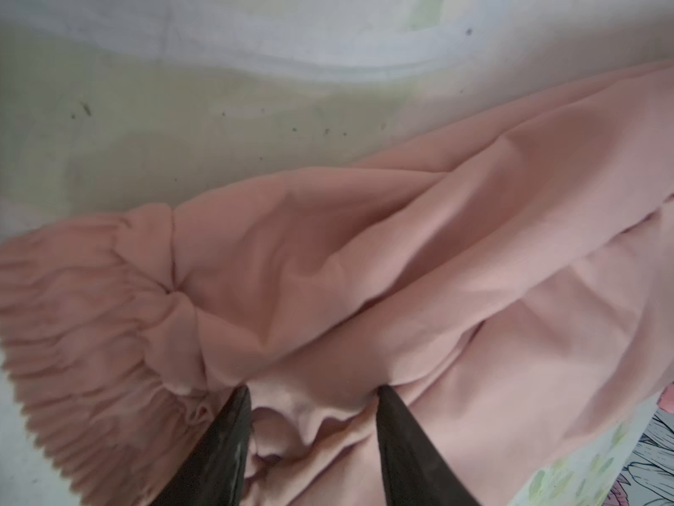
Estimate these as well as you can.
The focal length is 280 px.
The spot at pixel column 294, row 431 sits 0.114 m from the camera.
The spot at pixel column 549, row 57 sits 0.157 m from the camera.
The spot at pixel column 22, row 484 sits 0.099 m from the camera.
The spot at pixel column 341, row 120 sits 0.114 m from the camera.
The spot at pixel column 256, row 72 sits 0.095 m from the camera.
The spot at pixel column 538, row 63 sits 0.154 m from the camera.
